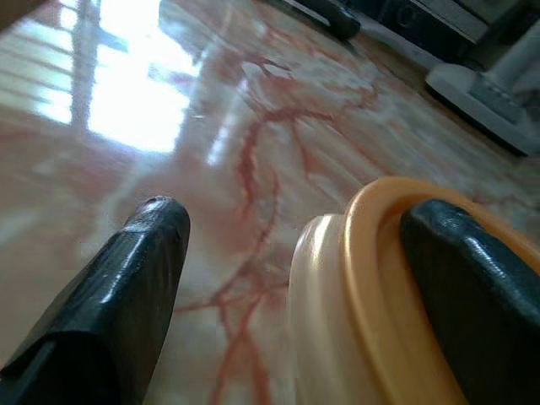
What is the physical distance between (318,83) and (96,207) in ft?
0.936

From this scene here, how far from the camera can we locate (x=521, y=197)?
43.3cm

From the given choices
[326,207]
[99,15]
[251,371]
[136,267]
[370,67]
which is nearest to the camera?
[136,267]

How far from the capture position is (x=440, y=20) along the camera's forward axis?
2.972ft

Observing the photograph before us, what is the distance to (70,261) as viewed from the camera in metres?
0.112

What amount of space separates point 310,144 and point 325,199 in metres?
0.060

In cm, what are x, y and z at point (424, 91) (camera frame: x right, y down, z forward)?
(27.5, -20.1, 61.5)

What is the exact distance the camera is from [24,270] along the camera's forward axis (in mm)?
103

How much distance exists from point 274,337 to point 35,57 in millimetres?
184

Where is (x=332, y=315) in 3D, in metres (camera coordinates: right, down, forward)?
(0.014, 0.026, 0.078)

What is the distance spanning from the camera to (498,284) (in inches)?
2.47

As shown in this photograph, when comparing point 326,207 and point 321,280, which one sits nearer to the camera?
point 321,280

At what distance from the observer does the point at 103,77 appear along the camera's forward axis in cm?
19.1

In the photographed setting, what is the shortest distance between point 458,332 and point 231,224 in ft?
0.352

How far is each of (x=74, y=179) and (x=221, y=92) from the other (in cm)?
13.6

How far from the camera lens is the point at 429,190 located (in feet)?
0.401

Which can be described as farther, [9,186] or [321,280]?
[9,186]

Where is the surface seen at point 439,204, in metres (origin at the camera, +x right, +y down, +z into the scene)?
(0.046, 0.001, 0.093)

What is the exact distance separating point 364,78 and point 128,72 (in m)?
0.346

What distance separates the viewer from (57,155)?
13.9 centimetres

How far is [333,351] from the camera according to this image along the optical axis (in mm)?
74

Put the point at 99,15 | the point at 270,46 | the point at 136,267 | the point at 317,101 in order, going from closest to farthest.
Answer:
1. the point at 136,267
2. the point at 99,15
3. the point at 317,101
4. the point at 270,46

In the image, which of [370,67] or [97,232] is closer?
[97,232]
